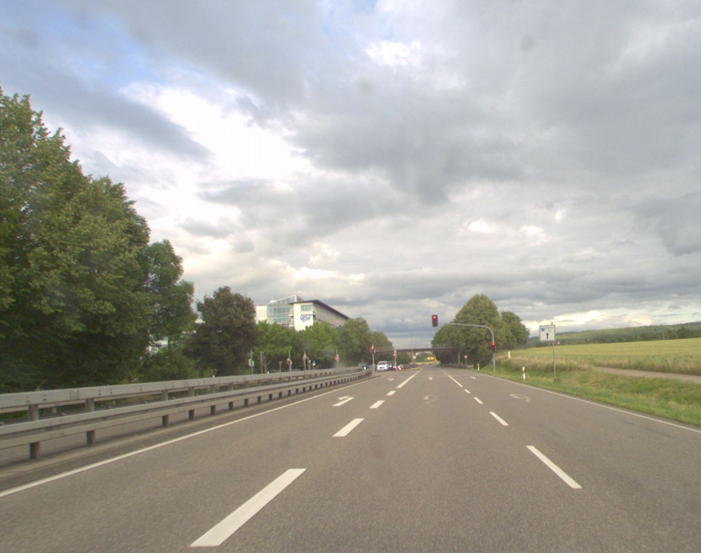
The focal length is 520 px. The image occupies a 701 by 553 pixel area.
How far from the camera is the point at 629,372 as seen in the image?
3032 centimetres

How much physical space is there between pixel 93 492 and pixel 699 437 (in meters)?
9.66

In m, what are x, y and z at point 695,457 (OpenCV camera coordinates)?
(5.10, 2.58, 6.76)

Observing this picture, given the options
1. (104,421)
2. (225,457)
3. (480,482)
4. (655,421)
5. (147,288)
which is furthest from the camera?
(147,288)

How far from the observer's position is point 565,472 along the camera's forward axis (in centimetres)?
613

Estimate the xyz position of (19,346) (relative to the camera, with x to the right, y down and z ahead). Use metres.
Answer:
(-14.66, 3.36, 25.79)

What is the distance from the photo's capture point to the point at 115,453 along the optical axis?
30.3 feet

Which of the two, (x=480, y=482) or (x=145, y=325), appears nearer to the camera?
(x=480, y=482)

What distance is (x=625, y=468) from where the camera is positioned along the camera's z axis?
20.4 feet

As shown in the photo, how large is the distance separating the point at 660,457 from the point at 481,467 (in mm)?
2754

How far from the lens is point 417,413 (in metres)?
14.2

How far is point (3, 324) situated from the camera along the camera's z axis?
23018 millimetres

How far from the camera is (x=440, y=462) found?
7.22 metres

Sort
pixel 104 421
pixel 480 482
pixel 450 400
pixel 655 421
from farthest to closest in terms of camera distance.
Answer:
pixel 450 400 → pixel 655 421 → pixel 104 421 → pixel 480 482

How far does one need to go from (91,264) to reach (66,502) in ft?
71.0

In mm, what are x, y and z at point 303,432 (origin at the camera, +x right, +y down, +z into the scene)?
(-961, 3371, 11251)

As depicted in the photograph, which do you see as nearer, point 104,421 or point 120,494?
point 120,494

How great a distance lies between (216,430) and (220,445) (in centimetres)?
233

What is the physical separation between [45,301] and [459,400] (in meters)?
17.4

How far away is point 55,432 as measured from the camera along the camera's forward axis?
28.0ft

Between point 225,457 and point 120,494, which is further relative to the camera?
point 225,457

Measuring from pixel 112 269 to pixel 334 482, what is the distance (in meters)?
20.7

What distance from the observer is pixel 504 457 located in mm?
7361
